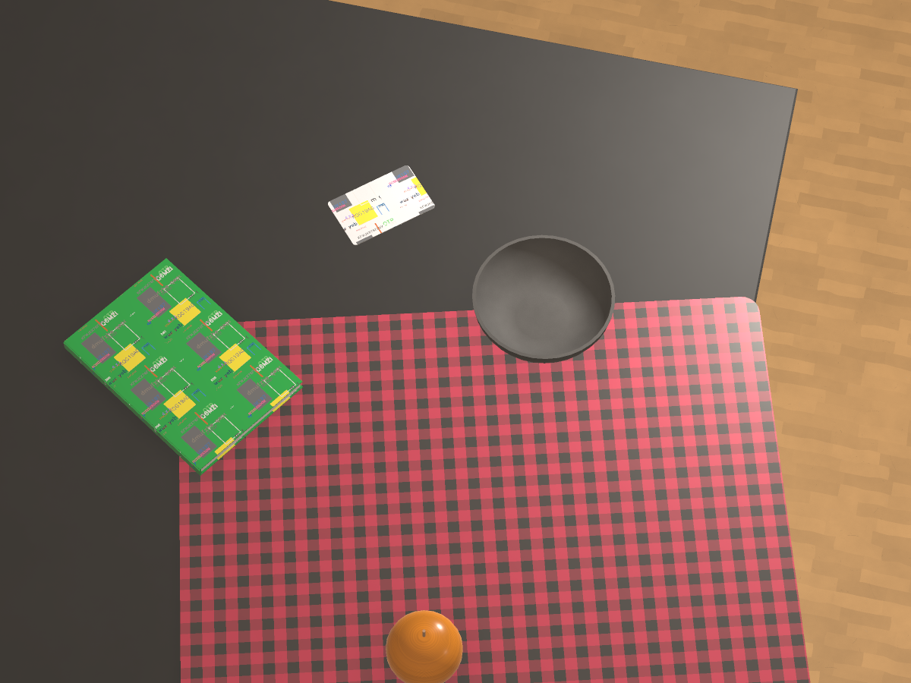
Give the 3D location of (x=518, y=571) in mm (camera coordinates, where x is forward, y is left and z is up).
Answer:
(2116, -54, -196)

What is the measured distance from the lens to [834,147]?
3323 millimetres

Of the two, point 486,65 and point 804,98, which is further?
point 804,98

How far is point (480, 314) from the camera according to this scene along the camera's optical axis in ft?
7.247

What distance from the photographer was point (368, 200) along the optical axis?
7.540 ft

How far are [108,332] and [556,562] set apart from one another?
453 mm

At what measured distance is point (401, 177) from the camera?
2.310m

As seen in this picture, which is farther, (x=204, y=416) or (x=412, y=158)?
(x=412, y=158)

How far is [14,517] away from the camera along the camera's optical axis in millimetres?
2141

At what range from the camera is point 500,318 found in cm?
222.9

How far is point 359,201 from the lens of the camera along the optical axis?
2.298 m

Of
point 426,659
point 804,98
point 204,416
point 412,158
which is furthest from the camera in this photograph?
point 804,98

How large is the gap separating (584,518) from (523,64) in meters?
0.483

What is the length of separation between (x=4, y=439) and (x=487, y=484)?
42.7 cm

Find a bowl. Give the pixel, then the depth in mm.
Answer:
(543,298), 2241 mm

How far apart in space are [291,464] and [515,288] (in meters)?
0.265

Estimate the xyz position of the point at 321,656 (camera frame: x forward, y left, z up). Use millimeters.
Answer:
(2078, 112, -264)

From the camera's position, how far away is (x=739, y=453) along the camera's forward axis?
2171 millimetres
